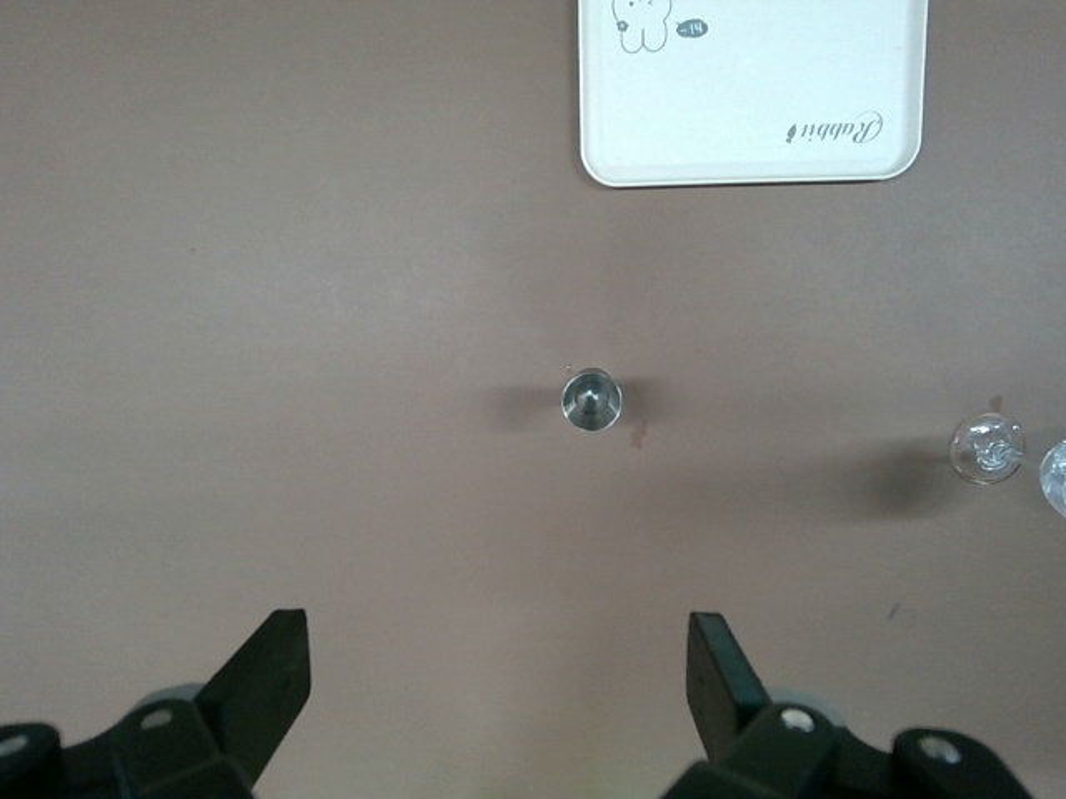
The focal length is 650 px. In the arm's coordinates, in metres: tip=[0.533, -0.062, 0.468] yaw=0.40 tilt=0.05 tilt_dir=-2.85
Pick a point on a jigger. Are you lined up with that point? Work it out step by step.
Jigger: at (592, 401)
Spot straight below the gripper: (551, 430)
Gap right in the image ≈ 0.036 m
Gap up in the image ≈ 0.036 m
Image right, in the arm's axes = (cos(yaw), sin(yaw)) = (cos(0.40), sin(0.40)) = (0.921, 0.389)
Image up, in the arm's axes = (-sin(yaw), cos(yaw)) = (-0.389, 0.921)
Move = gap right · image right + gap up · image up = 0.036 · (0.921, 0.389) + 0.036 · (-0.389, 0.921) = (0.019, 0.047) m
Target = tip + move = (0.533, -0.062) + (0.019, 0.047) = (0.552, -0.015) m
Length of the move = √(0.019² + 0.047²) = 0.051 m
Lined up (within 0.02 m)? 0.051 ≥ 0.02, so no
